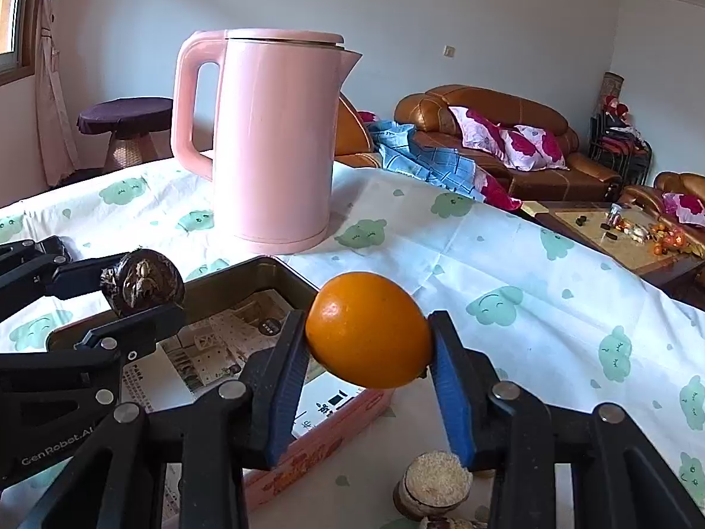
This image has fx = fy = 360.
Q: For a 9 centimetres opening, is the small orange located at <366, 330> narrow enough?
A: Yes.
